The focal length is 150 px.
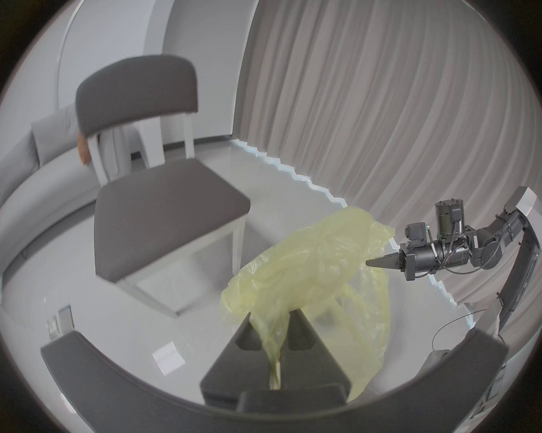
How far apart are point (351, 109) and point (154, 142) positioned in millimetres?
1484

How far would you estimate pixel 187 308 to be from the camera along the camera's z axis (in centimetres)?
49.5

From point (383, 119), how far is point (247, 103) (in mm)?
1522

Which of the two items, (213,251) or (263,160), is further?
(263,160)

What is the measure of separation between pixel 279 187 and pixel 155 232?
3.738ft

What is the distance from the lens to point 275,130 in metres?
1.46

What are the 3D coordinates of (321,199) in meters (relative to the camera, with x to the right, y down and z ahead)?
(0.459, -0.169, 1.310)

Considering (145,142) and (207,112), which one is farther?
(207,112)

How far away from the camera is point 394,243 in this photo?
3.523 feet

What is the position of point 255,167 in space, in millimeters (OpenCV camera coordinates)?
(-168, -520, 1476)

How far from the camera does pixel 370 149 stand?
0.99 metres

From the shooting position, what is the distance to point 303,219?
104.5 cm

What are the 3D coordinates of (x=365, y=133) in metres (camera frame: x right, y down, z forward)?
(0.731, -0.653, 0.916)

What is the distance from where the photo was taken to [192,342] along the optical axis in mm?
409

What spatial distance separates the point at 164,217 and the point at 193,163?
0.878ft

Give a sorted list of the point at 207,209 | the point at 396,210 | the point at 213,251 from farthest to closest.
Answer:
the point at 396,210, the point at 213,251, the point at 207,209

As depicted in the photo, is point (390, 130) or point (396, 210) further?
point (396, 210)

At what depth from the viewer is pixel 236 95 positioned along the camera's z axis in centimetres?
155.2

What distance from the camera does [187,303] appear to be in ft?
1.67

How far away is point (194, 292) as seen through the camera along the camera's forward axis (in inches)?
21.77

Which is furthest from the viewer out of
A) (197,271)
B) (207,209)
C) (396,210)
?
(396,210)

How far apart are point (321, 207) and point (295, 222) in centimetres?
35.4

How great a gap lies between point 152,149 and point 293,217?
3.653 feet
